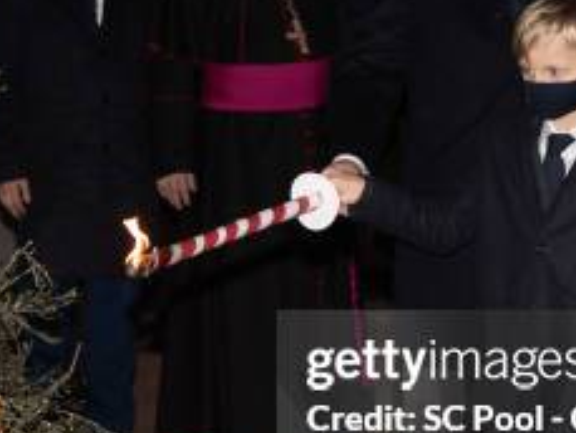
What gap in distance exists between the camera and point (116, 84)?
34.9ft

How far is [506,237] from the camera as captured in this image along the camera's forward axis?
6828 millimetres

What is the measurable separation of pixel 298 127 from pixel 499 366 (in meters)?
4.00

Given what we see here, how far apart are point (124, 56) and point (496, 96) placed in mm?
3834

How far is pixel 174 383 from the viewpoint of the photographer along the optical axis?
11.1 m

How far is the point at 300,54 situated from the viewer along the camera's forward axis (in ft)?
35.1

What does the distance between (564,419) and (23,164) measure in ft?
13.6

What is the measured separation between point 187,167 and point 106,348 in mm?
735

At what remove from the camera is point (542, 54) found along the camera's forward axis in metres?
6.67

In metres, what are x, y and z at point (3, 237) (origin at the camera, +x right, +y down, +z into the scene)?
(-1.39, 0.11, 14.31)

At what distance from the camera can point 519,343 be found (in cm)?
683

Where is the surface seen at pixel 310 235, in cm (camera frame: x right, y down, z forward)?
(8, 7, 1089)

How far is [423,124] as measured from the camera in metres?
7.11

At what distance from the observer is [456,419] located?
273 inches

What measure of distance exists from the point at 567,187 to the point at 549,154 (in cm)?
9

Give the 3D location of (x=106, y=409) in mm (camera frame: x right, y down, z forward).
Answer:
(-655, 697, 10567)

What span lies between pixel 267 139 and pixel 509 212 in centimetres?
398

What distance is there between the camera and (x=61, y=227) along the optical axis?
1051cm
